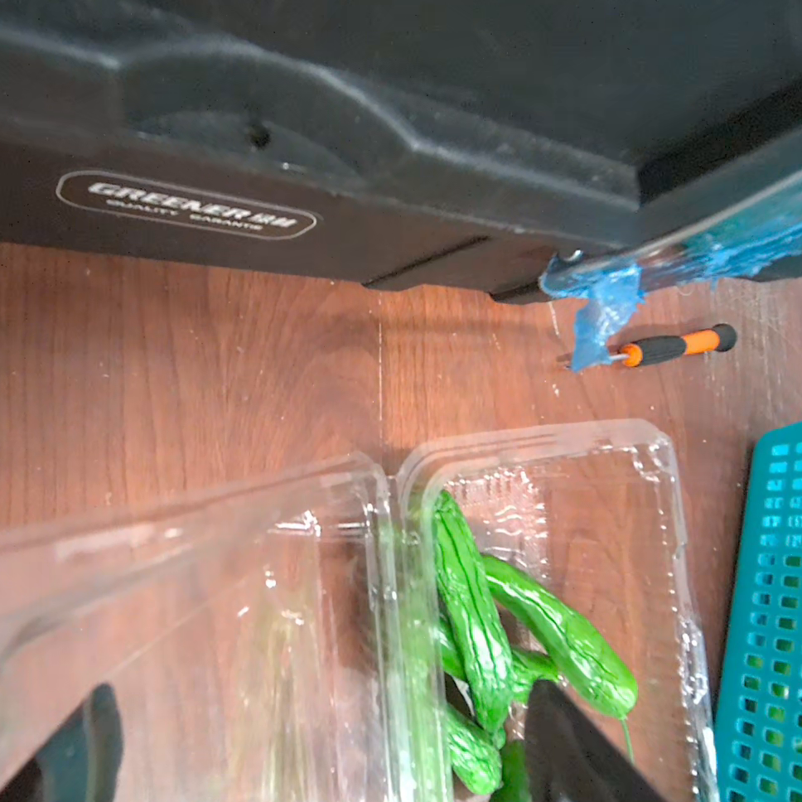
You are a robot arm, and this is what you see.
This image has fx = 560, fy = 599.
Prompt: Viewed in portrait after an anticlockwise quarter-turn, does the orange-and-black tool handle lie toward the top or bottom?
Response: top

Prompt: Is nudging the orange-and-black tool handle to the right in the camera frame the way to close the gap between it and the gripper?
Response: no

